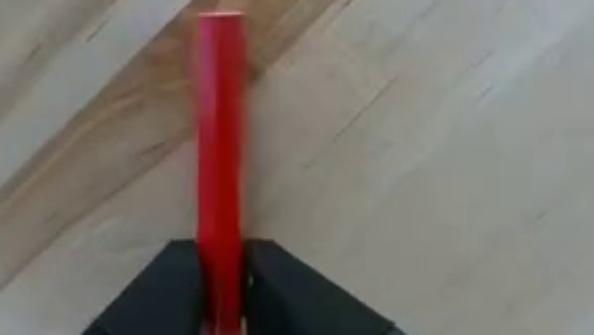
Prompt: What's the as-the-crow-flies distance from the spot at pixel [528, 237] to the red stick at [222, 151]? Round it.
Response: 5 cm.

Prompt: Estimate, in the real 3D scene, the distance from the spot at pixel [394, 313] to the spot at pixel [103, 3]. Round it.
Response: 7 cm.

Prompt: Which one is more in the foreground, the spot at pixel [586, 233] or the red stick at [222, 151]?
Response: The red stick at [222, 151].

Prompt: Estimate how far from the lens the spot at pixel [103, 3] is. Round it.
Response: 9 cm.

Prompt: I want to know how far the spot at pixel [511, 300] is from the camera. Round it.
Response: 12 cm.

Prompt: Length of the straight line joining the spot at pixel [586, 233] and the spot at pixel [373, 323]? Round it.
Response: 6 cm.

